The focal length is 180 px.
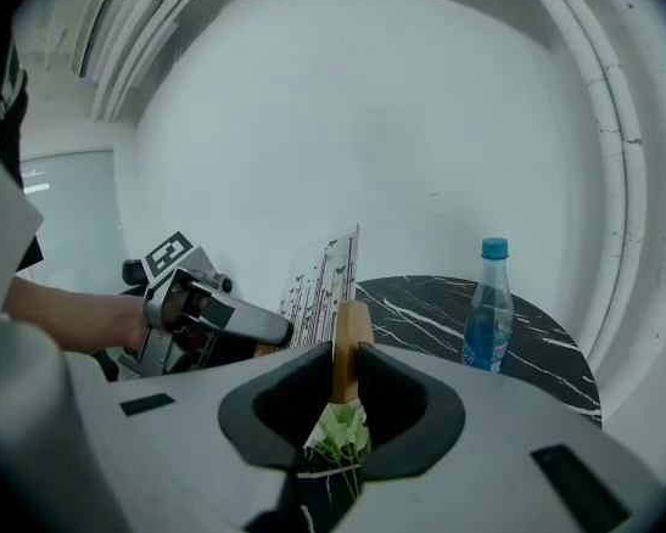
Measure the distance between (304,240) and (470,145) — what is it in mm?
715

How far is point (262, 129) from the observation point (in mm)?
685

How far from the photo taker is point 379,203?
61.6 centimetres

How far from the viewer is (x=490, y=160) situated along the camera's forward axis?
1.357 feet

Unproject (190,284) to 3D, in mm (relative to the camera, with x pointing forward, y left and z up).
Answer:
(149, 132, -18)

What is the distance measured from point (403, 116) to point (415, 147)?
0.392 feet

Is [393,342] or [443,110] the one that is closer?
[393,342]

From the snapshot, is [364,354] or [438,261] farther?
[438,261]

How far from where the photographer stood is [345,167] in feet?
2.021

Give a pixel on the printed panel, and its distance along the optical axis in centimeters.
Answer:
[322, 291], 14.1 centimeters

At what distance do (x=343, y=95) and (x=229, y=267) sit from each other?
106.6 centimetres

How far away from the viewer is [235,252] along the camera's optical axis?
0.995 meters

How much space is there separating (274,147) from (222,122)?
44.1cm

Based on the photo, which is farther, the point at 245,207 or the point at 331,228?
the point at 245,207

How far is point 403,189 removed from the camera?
566 mm

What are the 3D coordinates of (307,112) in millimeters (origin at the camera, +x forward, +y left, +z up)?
(588, 110, 602)

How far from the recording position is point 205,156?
875 mm

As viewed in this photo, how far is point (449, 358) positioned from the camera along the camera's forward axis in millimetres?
282
